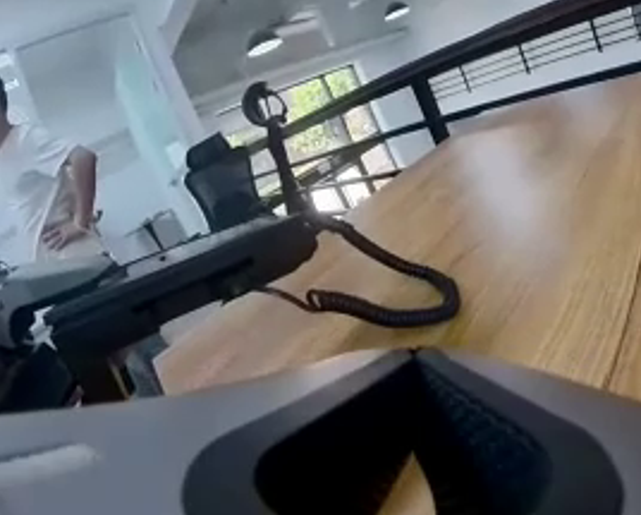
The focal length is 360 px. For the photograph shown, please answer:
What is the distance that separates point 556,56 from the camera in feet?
12.943

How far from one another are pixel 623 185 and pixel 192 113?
118.49 inches

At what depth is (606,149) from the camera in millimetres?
373

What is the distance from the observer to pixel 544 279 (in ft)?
0.885

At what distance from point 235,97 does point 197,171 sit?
9.583ft

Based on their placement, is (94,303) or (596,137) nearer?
(94,303)

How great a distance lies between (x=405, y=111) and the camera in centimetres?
617.9

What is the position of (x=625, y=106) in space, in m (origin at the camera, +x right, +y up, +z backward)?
(0.513, 0.240, -0.437)

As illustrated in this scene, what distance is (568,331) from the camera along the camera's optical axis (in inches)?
8.51

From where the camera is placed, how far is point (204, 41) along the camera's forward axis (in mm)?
4573

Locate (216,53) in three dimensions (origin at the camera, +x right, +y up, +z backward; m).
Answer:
(-1.602, 2.771, -4.697)

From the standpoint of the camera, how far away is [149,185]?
3205 millimetres

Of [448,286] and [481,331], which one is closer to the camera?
[481,331]

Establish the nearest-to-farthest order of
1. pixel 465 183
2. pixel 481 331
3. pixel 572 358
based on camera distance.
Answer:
pixel 572 358 → pixel 481 331 → pixel 465 183

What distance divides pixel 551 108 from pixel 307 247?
683mm

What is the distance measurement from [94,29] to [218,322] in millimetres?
2875

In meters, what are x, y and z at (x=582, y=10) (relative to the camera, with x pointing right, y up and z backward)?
(0.626, 0.594, -0.598)

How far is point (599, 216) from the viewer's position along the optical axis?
11.16 inches

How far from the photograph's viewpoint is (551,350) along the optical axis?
214 mm

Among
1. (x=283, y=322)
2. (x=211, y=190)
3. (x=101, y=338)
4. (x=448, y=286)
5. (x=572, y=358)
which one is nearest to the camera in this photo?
(x=572, y=358)

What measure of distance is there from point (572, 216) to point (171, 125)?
3027 millimetres

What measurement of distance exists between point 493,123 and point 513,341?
0.695m

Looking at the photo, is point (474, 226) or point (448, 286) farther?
point (474, 226)
